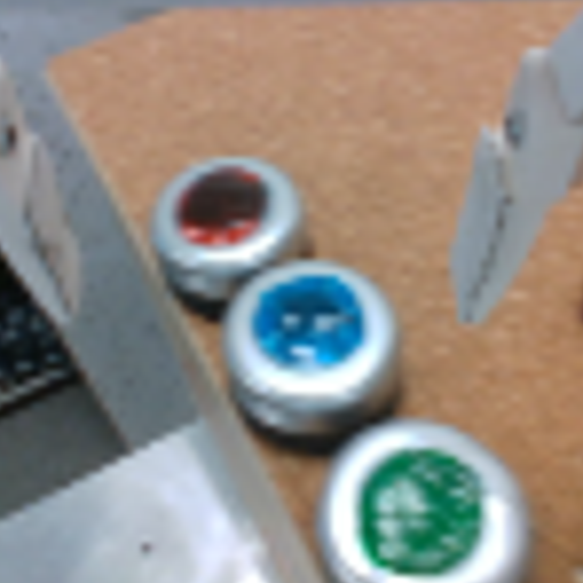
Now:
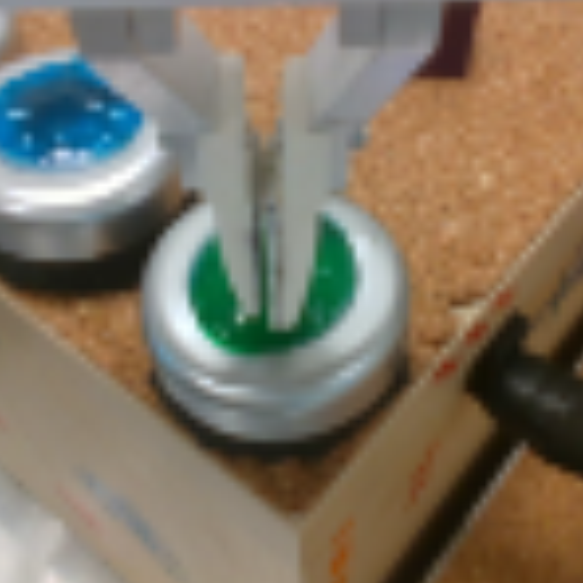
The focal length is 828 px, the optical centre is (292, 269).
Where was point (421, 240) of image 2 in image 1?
[570, 496]
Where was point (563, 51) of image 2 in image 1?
out of view
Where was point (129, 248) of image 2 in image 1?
[331, 432]
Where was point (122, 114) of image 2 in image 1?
[355, 333]
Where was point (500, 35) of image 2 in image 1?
out of view
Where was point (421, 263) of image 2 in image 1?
[562, 518]
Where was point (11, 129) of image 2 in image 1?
[275, 326]
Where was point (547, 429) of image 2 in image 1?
out of view
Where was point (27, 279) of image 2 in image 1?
[258, 426]
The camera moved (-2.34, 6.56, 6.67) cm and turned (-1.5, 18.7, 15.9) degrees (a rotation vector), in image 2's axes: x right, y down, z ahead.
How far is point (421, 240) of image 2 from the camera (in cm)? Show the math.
In image 1: (570, 496)
Lens distortion: small
Corrected for the turn = (570, 496) rotated by (1.5, -18.7, -15.9) degrees = (337, 417)
Shift in y = 417 − 240 = 177 px
Pixels from centre = 417 − 269 = 148 px
Depth = (focal length × move down − pixels from centre × move ahead) ÷ shift = (828 × 6.56 − 148 × 6.67) ÷ 177 = (5431.68 − 987.16) ÷ 177 = 4444.52 ÷ 177 = 25.1 cm
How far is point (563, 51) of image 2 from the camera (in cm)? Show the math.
In image 1: out of view, so can't triangulate
Estimated depth ≈ 30.3 cm
